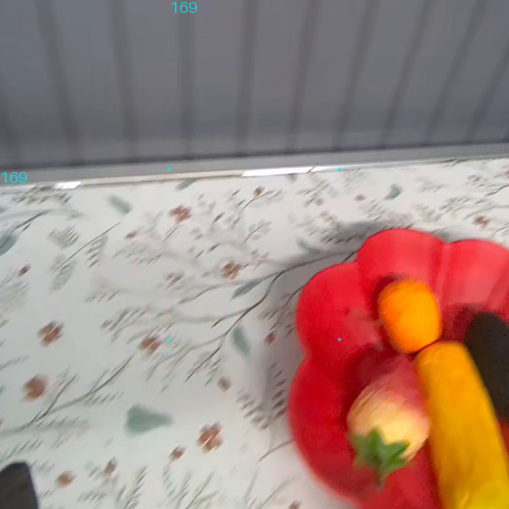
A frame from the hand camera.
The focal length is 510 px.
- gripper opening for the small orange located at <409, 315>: 1.7in.
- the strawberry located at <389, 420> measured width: 2.4in.
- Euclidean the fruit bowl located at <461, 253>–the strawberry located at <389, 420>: 6.4in.
